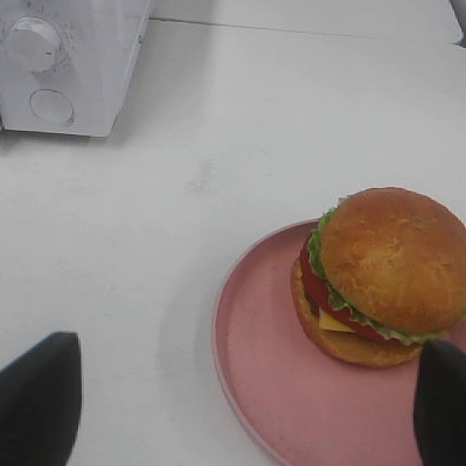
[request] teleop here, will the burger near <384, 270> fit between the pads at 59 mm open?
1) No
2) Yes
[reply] 1
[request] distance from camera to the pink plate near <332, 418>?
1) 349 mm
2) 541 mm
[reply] 1
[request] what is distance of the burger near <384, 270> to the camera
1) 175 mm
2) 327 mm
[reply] 2
